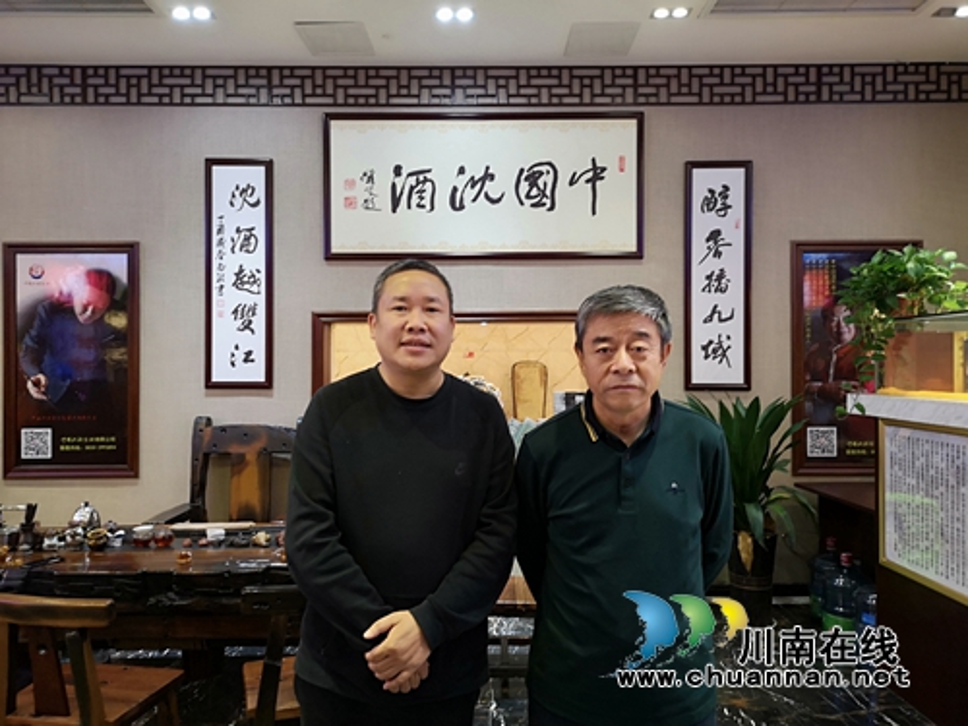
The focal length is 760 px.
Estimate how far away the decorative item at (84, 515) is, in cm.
345.0
